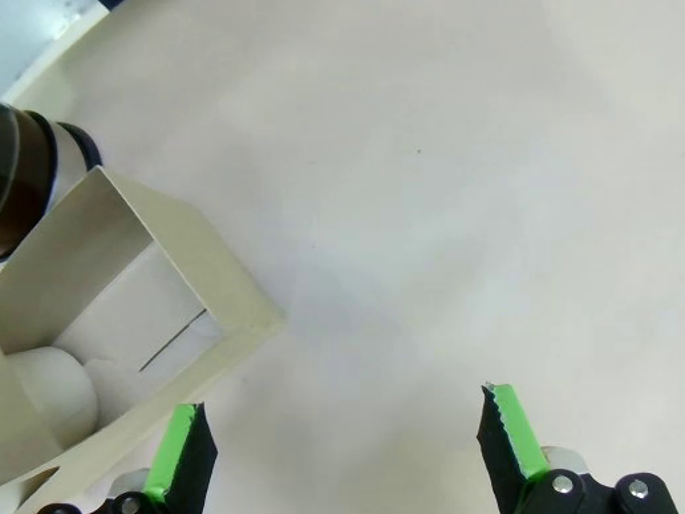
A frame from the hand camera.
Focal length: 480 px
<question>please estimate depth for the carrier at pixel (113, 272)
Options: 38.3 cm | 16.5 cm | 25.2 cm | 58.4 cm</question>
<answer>25.2 cm</answer>
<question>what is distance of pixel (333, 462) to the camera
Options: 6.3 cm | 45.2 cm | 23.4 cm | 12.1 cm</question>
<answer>23.4 cm</answer>
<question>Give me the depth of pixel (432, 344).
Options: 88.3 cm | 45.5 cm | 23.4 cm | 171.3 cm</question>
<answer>23.4 cm</answer>
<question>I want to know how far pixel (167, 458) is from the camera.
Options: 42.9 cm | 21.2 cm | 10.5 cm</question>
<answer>10.5 cm</answer>
